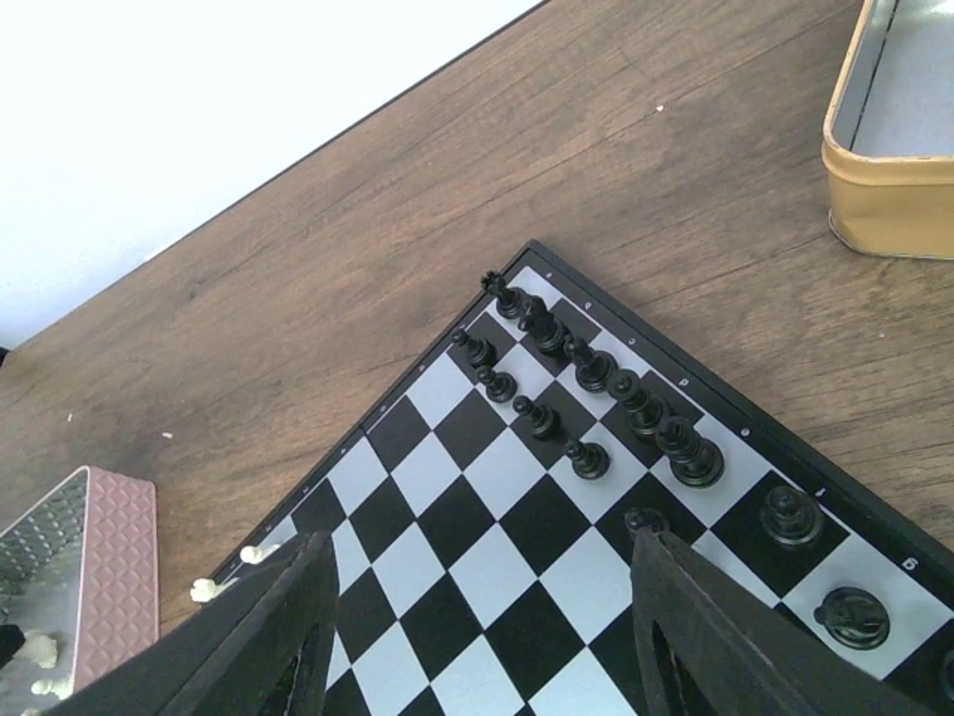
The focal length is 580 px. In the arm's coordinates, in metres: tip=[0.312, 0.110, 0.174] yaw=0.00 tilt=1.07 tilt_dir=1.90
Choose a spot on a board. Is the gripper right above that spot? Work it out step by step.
Board: at (485, 603)
Going straight down, the gripper lands at: (706, 644)
Offset right in the picture ≈ -0.083 m
Offset up in the picture ≈ 0.018 m
Picture right, in the arm's axes = (cos(yaw), sin(yaw)) = (cos(0.00), sin(0.00)) = (1.000, 0.000)
Picture up, in the arm's axes = (-sin(yaw), cos(yaw)) = (0.000, 1.000)
Move = offset right * picture right + offset up * picture up = -0.083 * (1.000, 0.000) + 0.018 * (0.000, 1.000) = (-0.083, 0.018) m
New position = tip + move = (0.312, 0.110) + (-0.083, 0.018) = (0.229, 0.128) m
Distance to move = sqrt((-0.083)^2 + 0.018^2) = 0.085 m
Lined up (within 0.02 m)? 0.085 >= 0.02, so no
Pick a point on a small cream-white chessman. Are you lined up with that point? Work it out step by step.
Small cream-white chessman: at (197, 592)
Going straight down, the gripper lands at: (706, 644)
Offset right in the picture ≈ -0.241 m
Offset up in the picture ≈ 0.029 m
Picture right, in the arm's axes = (cos(yaw), sin(yaw)) = (cos(0.00), sin(0.00)) = (1.000, 0.000)
Picture up, in the arm's axes = (-sin(yaw), cos(yaw)) = (0.000, 1.000)
Move = offset right * picture right + offset up * picture up = -0.241 * (1.000, 0.000) + 0.029 * (0.000, 1.000) = (-0.241, 0.029) m
New position = tip + move = (0.312, 0.110) + (-0.241, 0.029) = (0.071, 0.139) m
Distance to move = sqrt((-0.241)^2 + 0.029^2) = 0.243 m
Lined up (within 0.02 m)? 0.243 >= 0.02, so no
